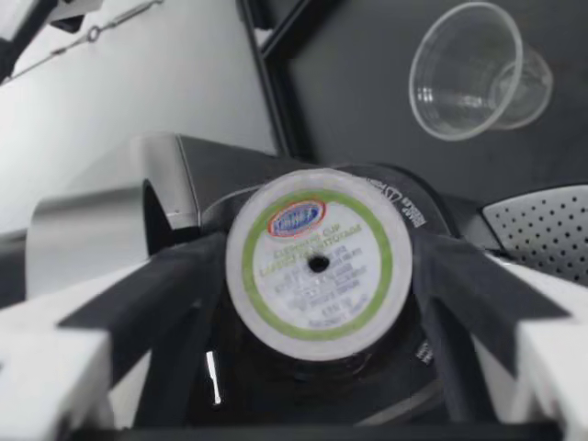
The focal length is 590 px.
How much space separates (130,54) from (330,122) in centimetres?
24.0

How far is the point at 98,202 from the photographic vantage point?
0.546ft

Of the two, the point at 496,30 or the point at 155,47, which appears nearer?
the point at 496,30

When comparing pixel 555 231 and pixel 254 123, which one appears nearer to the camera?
pixel 555 231

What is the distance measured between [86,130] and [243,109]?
6.67 inches

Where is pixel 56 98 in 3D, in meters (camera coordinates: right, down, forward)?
(-0.267, -0.124, 0.610)

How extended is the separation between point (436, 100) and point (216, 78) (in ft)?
1.056

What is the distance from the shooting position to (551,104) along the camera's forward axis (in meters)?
0.413

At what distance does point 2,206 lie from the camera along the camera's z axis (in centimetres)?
55.3

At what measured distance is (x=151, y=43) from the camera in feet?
2.180

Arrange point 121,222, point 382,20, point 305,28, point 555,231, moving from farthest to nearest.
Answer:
point 305,28, point 382,20, point 555,231, point 121,222

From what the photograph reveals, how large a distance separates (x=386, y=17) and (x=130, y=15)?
0.996ft

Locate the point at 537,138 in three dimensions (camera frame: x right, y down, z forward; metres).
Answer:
(0.161, -0.057, 0.421)

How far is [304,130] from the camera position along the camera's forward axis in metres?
0.641

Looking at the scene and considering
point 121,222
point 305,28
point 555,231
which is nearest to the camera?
point 121,222

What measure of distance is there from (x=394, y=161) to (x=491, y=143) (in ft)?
0.335

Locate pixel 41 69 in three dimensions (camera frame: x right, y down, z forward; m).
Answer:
(-0.287, -0.157, 0.621)

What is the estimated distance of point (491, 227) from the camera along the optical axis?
1.383ft

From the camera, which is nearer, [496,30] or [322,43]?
[496,30]

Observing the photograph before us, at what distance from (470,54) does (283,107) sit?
0.257m

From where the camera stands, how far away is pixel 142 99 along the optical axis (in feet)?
2.091

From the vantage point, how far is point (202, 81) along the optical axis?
26.24 inches

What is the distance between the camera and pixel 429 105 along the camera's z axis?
1.395 feet
